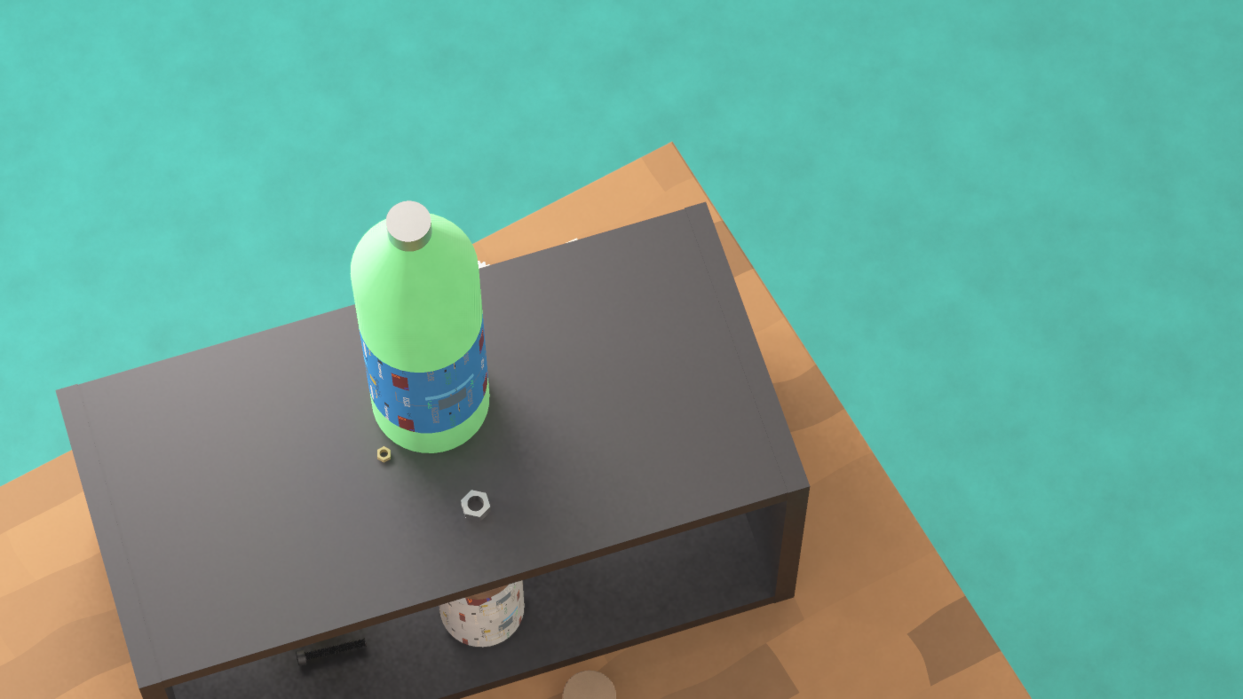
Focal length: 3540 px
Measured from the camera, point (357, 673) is 281 cm away.
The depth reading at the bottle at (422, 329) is 242 cm.
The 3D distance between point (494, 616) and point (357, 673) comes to 13 cm.
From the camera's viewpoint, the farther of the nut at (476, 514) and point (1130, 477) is point (1130, 477).
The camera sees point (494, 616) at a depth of 275 cm.
